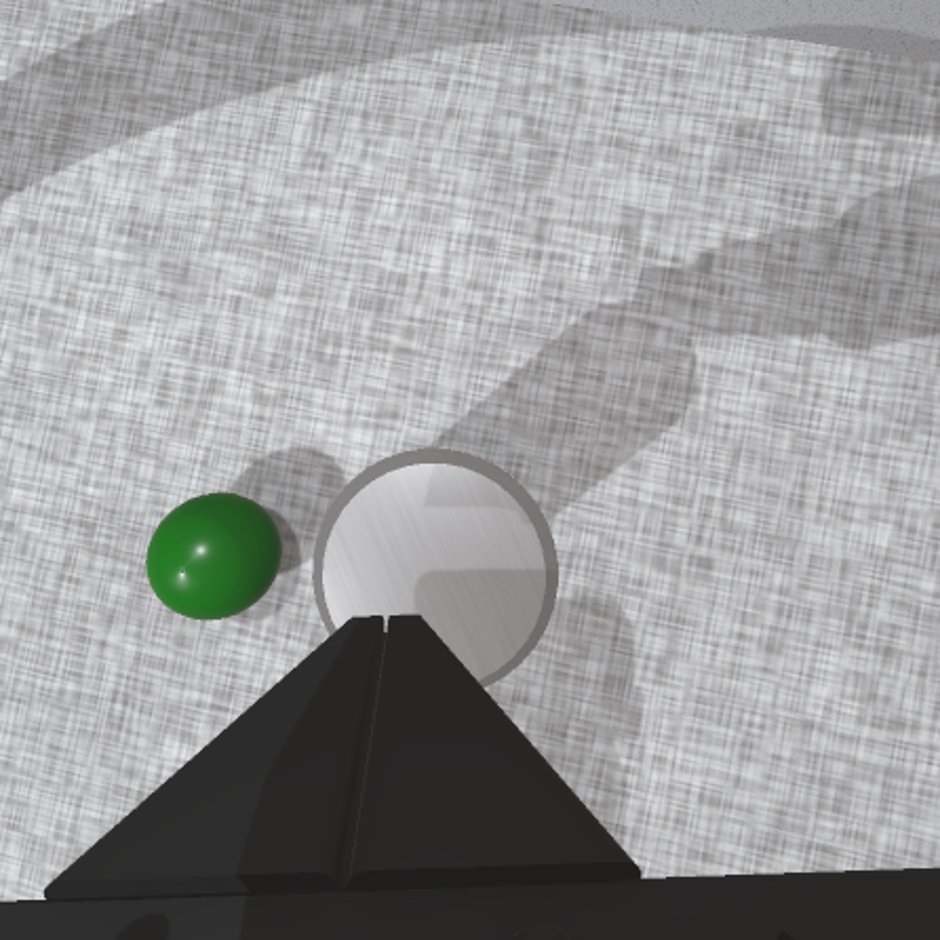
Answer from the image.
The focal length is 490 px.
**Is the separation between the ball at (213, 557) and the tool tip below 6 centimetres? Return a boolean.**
False

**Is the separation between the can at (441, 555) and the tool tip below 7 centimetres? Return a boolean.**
True

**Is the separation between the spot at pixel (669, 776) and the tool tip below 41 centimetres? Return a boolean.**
True

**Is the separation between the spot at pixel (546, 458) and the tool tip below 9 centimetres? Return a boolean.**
False

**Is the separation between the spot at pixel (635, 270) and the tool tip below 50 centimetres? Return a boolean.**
True

